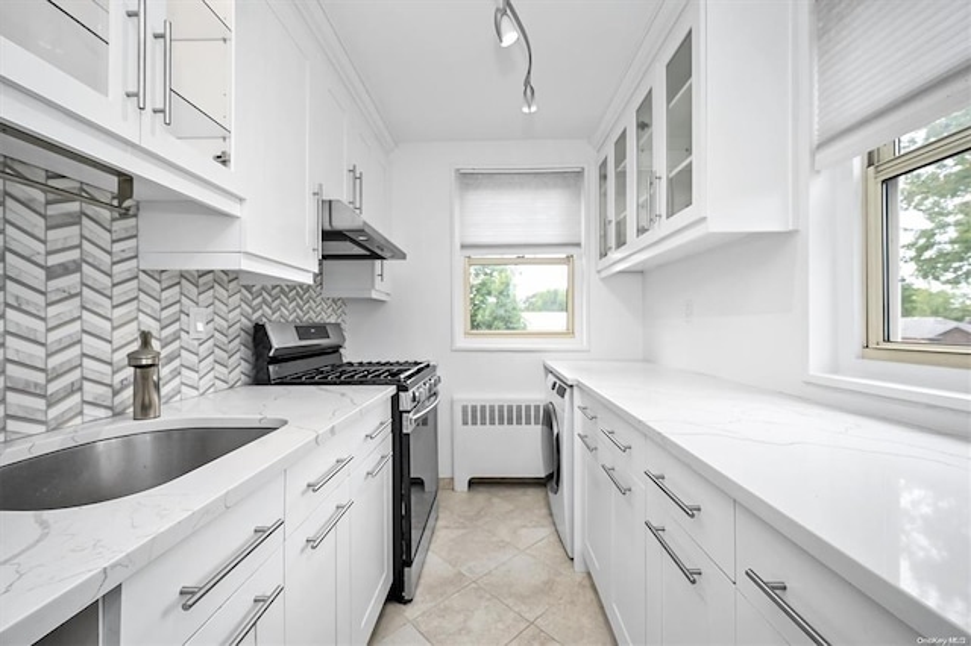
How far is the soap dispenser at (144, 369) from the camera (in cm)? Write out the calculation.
Opposite edges: (142, 329), (144, 419)
True size: about 24.6 cm
Size in pixels = sqrt((144 - 142)^2 + (419 - 329)^2) = 90 px
Focal length: about 420 px
Depth = focal length * true size / size in pixels = 420 * 24.6 / 90 = 114.8 cm
